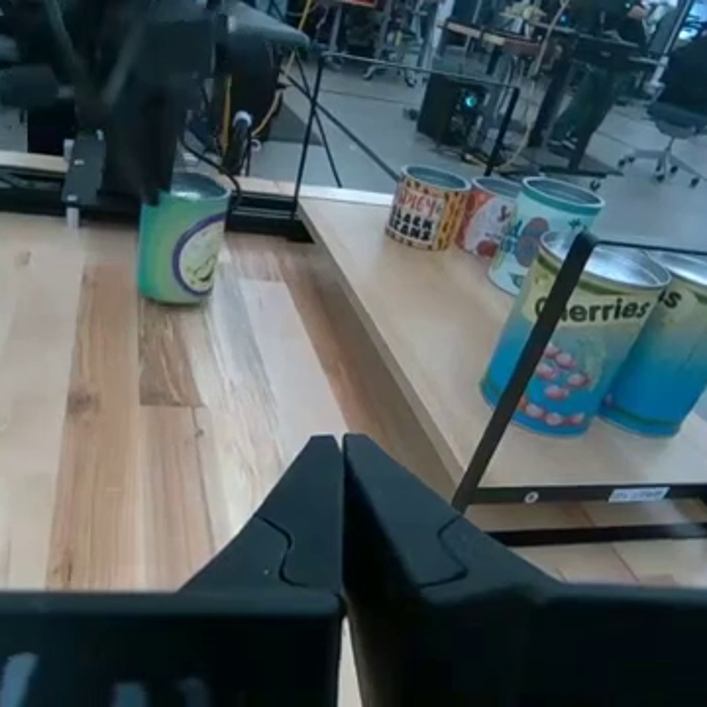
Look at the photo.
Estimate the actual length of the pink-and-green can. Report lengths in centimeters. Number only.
10.6
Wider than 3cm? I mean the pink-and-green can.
Yes.
